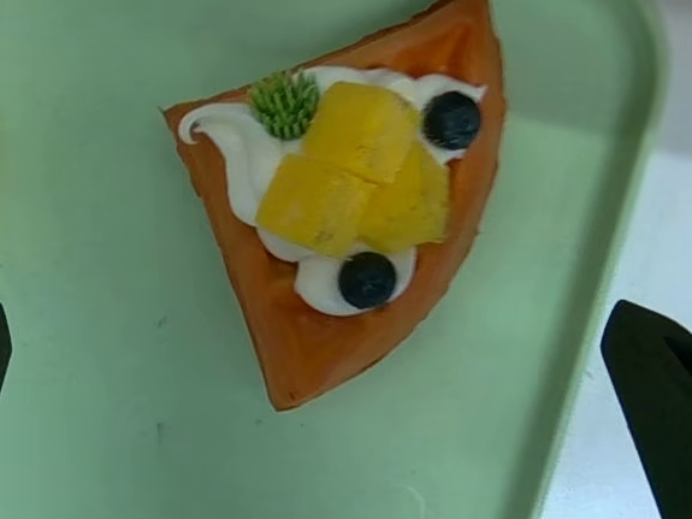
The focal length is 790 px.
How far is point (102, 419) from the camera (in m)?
0.24
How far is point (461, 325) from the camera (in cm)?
22.2
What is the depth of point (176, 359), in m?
0.23
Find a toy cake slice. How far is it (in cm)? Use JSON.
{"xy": [344, 180], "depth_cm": 16.8}
